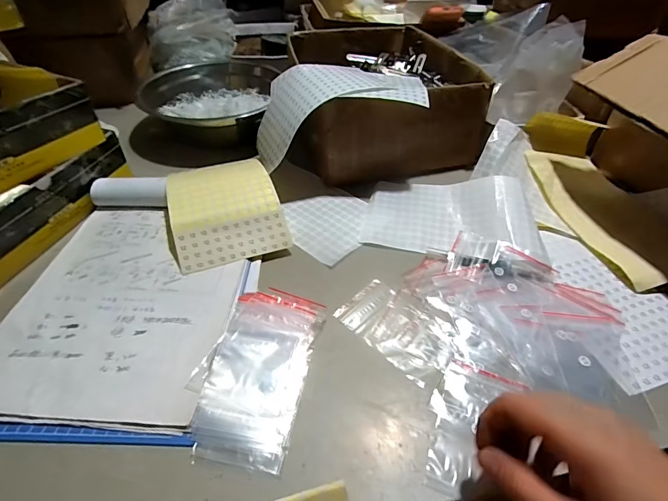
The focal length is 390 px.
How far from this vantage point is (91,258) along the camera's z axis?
43.5 centimetres

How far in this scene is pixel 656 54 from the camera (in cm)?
43.9

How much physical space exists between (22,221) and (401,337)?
41.2cm

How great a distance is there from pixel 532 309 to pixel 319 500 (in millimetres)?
277

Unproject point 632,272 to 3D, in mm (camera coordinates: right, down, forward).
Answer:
(332, 25, 424)

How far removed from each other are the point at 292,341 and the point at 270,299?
2.03 inches

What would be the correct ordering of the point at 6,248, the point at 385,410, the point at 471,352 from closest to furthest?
the point at 385,410, the point at 471,352, the point at 6,248

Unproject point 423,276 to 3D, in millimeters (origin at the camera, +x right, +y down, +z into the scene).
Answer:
(99, 28, 427)

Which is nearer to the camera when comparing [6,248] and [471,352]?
[471,352]

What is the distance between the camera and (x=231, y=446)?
0.30 metres

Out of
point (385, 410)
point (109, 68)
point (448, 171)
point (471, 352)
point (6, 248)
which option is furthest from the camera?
point (109, 68)

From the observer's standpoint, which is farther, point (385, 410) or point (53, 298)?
point (53, 298)

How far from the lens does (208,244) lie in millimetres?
436

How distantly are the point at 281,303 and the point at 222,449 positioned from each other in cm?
13.7

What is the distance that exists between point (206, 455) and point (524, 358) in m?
0.28

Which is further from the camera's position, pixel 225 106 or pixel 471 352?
pixel 225 106

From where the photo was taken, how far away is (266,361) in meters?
0.35

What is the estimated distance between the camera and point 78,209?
0.48 m

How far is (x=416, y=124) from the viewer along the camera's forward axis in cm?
52.2

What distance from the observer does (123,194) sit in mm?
514

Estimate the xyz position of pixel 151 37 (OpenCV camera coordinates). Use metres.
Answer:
(-0.365, -0.427, 0.778)

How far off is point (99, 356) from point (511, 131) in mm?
562

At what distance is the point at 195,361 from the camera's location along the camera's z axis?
345 millimetres
